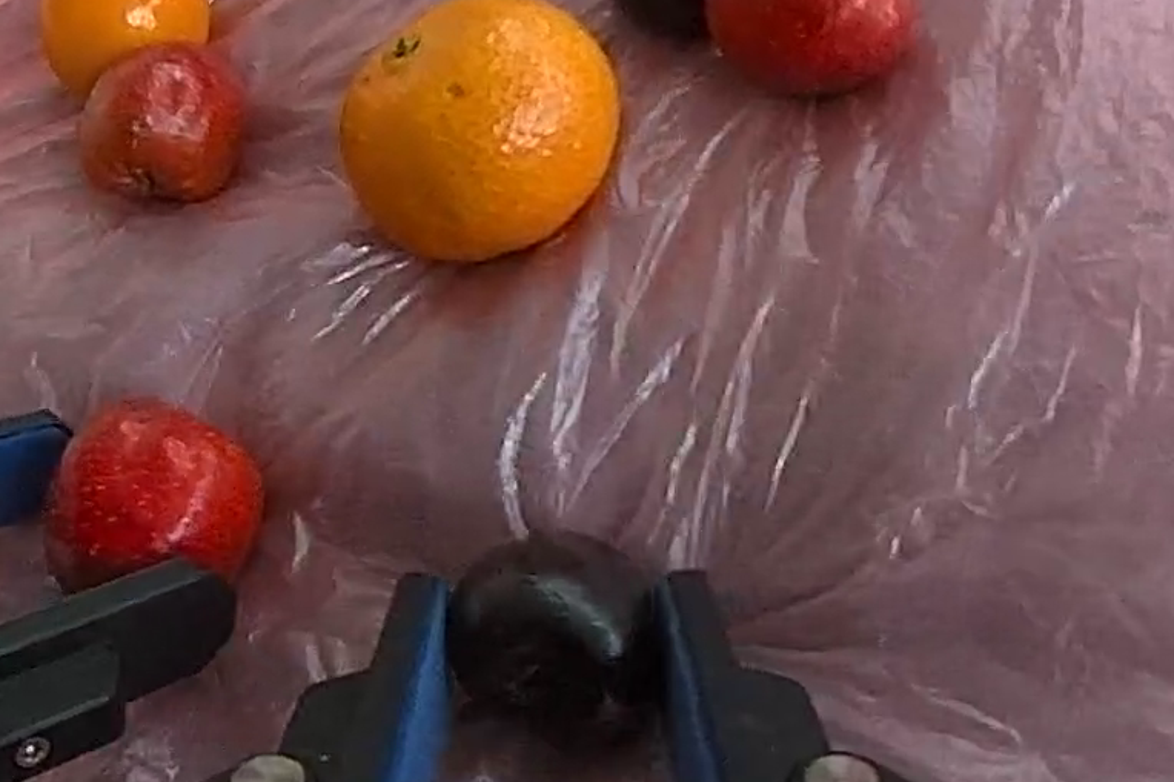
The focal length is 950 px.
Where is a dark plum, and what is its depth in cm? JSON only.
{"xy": [557, 633], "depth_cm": 10.4}
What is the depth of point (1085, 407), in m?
0.108
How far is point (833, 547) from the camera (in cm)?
10.8
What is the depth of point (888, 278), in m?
0.124
